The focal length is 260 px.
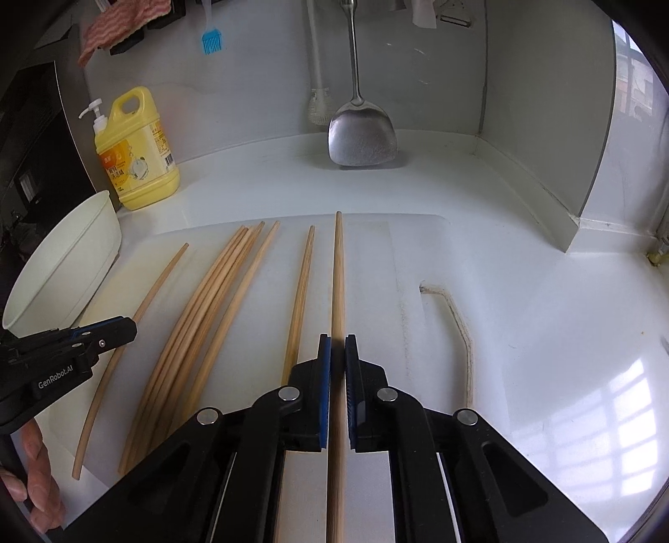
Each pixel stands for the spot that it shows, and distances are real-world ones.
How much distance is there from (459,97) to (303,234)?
0.370m

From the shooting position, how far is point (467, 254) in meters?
0.208

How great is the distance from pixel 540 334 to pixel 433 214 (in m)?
0.151

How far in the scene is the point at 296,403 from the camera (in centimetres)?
7.4

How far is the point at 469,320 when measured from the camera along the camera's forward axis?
15.8 centimetres

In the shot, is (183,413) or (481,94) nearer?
(183,413)

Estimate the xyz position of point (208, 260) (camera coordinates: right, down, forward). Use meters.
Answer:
(-0.117, -0.022, 0.216)

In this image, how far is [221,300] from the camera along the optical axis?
18.1 cm

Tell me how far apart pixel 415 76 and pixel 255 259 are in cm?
37.4

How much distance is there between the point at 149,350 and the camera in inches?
6.12

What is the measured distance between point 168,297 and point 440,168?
384 mm

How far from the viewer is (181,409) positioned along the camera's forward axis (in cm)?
12.5

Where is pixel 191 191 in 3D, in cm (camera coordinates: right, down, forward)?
(-24.8, -16.1, 36.8)

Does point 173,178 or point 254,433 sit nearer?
point 254,433

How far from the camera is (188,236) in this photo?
0.249m

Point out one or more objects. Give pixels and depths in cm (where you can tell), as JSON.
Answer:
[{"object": "metal spatula", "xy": [362, 133], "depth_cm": 30.1}, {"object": "blue silicone brush", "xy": [212, 39]}]

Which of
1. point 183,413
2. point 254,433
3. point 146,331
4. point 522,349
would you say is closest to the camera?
point 254,433

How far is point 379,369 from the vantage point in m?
0.096
